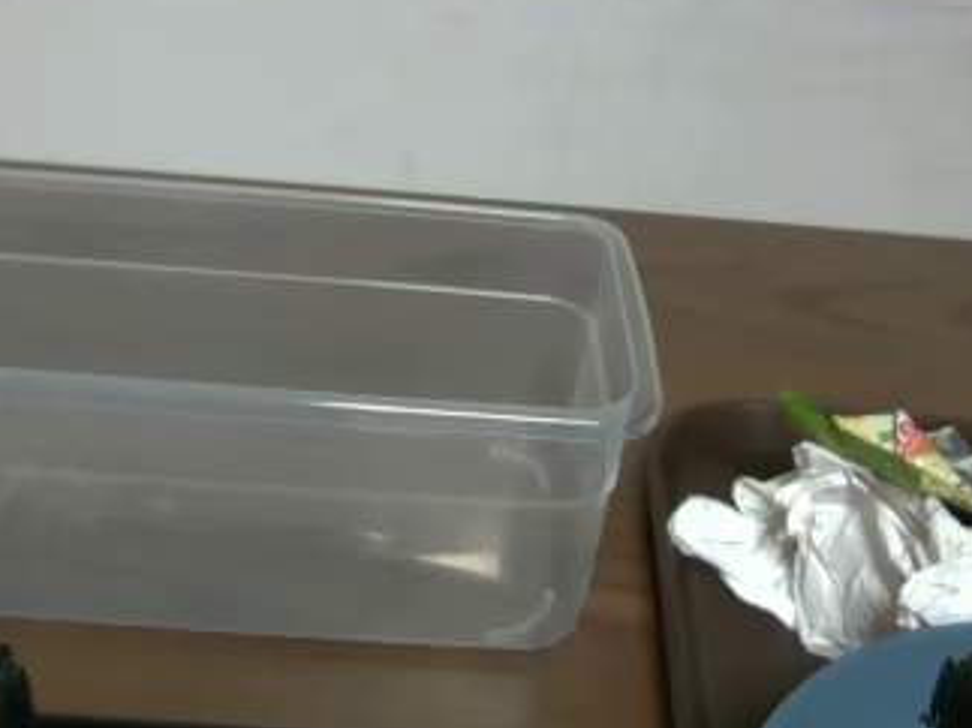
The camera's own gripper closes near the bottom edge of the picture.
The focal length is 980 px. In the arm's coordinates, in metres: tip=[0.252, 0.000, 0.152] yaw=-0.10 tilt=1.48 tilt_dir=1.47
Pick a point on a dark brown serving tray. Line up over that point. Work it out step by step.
Dark brown serving tray: pixel (735, 657)
Spot straight below the gripper: below the image
Gap right in the image ≈ 0.093 m
Gap up in the image ≈ 0.152 m
Image right, in the arm's axes = (cos(yaw), sin(yaw)) = (cos(-0.10), sin(-0.10)) = (0.995, -0.100)
Image up, in the arm's axes = (-sin(yaw), cos(yaw)) = (0.100, 0.995)
Move = gap right × image right + gap up × image up = 0.093 × (0.995, -0.100) + 0.152 × (0.100, 0.995) = (0.108, 0.142) m
Target = tip + move = (0.252, 0.000) + (0.108, 0.142) = (0.360, 0.142) m
Length of the move = √(0.108² + 0.142²) = 0.178 m
Already lined up (within 0.02 m)? 0.178 ≥ 0.02, so no
